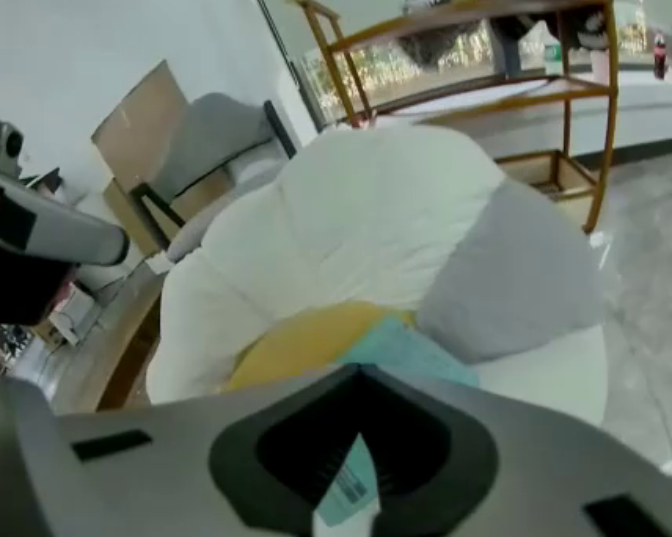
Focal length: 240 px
I'm checking: pixel (564, 159) further than 37 cm from the camera? True or false?
Answer: True.
Which one's nearer, pixel (267, 269) or pixel (242, 62)? Tell me briefly.
Answer: pixel (267, 269)
Is it more than 40 cm from the camera to pixel (539, 145)? True or false?
Answer: True.
